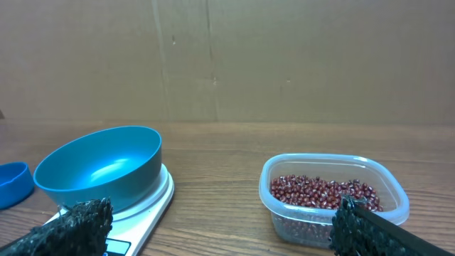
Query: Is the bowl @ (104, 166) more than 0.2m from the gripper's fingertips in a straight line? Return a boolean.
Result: true
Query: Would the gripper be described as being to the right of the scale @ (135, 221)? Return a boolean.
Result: true
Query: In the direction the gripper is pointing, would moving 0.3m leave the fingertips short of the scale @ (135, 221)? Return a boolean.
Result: false
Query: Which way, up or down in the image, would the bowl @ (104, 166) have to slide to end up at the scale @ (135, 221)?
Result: down
